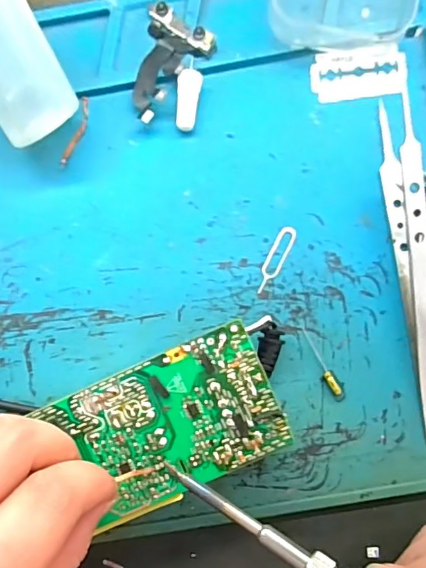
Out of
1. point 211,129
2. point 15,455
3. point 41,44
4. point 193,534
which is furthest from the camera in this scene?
point 211,129

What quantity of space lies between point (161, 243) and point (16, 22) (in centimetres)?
10.1

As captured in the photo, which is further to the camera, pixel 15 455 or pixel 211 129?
pixel 211 129

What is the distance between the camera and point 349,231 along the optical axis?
10.16 inches

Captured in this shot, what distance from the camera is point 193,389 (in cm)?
20.6

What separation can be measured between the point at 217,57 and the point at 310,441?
18.2 cm

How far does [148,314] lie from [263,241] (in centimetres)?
6.4

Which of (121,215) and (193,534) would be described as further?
(121,215)

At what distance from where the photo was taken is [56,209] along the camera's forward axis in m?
0.26

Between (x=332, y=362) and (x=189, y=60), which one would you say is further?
(x=189, y=60)

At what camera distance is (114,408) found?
8.00 inches

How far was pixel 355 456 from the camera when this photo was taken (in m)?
0.23

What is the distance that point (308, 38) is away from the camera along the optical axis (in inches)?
10.84

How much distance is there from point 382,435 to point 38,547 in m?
0.17

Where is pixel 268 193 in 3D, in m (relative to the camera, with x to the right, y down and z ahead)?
(0.025, -0.037, 0.262)

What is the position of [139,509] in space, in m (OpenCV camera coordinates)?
(-0.031, 0.094, 0.194)

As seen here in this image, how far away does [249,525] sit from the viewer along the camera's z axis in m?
0.17

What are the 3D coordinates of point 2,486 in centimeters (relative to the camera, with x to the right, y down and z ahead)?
(-6.1, 5.8, 13.3)

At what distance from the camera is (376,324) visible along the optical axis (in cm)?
24.7

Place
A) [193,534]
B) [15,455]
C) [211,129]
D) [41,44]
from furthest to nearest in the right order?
[211,129] → [41,44] → [193,534] → [15,455]

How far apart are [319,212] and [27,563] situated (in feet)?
0.66

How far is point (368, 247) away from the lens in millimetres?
257

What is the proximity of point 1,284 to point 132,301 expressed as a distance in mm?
63
